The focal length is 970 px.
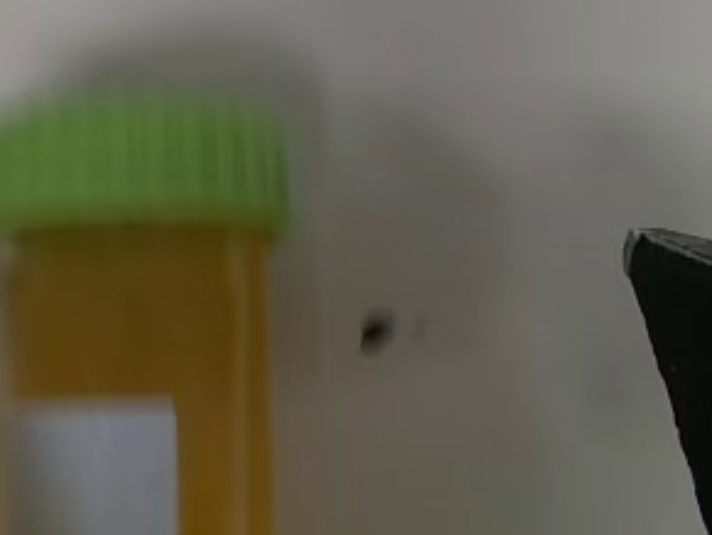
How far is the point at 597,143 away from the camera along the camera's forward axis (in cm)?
12.5

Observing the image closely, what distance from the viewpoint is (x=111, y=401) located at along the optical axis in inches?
3.96

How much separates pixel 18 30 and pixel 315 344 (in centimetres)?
5.7

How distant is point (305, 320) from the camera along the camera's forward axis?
0.120 m

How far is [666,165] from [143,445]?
0.234 ft

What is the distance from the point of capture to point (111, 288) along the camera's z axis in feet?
0.333

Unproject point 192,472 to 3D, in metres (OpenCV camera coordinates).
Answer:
(-0.017, 0.021, 0.102)

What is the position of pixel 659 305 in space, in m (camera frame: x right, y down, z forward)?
(0.029, 0.003, 0.100)

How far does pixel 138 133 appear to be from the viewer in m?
0.100

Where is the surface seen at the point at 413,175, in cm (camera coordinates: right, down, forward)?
(0.7, -1.2, 12.3)

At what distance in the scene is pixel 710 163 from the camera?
125 mm

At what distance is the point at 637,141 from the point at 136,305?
0.065 metres

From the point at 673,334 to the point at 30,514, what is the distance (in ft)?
0.218

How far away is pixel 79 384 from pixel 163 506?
0.015 m

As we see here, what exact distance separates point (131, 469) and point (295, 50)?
58mm

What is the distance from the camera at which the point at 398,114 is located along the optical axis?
0.410 feet

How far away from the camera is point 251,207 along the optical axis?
0.104m

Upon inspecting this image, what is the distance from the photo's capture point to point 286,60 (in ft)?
0.414
